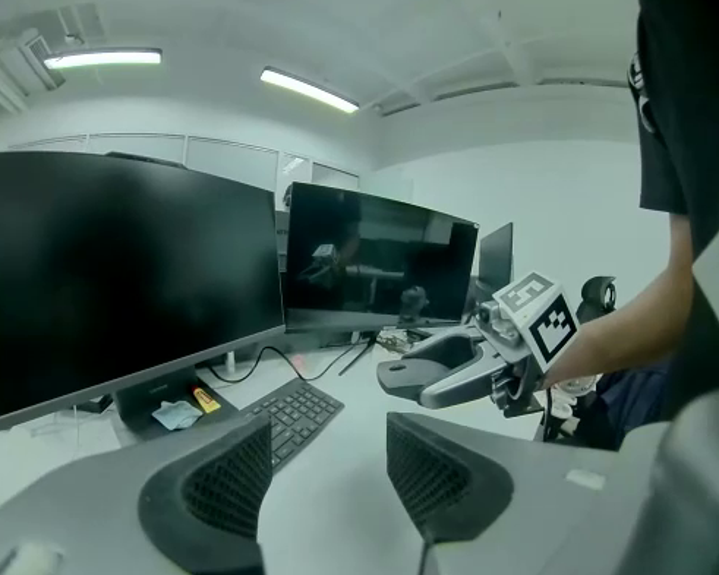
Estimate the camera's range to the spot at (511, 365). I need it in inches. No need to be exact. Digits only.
8
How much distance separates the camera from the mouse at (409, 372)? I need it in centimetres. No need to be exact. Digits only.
23
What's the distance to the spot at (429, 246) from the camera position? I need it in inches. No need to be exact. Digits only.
26
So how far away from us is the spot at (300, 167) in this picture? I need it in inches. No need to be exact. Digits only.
115
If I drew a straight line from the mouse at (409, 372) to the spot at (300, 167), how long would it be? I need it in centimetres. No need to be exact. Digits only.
338
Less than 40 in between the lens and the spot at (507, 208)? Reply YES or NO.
NO
